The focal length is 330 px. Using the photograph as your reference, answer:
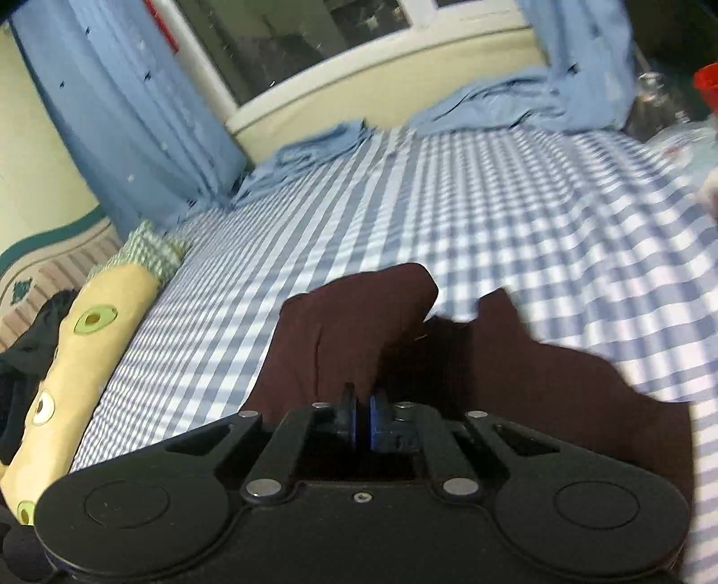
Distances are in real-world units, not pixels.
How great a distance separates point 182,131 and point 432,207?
0.974 meters

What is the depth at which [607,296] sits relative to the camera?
11.74 inches

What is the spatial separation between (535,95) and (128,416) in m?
1.222

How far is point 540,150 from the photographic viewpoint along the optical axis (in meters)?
0.560

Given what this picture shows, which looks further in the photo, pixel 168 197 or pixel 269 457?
pixel 168 197

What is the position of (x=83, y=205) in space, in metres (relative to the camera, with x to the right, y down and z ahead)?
(-1.472, -0.542, 1.246)

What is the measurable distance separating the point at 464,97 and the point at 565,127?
0.370m

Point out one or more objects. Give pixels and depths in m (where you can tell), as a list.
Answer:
- yellow avocado-print pillow (76, 373): 0.629 m
- sheet (449, 216): 0.528 m
- cream window ledge (382, 86)
- garment (516, 373): 0.225 m

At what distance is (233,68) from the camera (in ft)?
3.448

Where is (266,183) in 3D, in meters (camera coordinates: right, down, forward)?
(-0.346, -0.449, 1.110)

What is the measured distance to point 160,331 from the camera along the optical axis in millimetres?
741

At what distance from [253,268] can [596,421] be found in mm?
688

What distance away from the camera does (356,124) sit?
1.023 m

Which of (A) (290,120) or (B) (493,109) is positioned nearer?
(B) (493,109)

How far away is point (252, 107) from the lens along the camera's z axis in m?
1.068

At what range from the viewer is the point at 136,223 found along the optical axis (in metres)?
1.495

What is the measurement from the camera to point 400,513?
1.95 inches

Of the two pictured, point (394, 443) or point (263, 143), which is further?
point (263, 143)
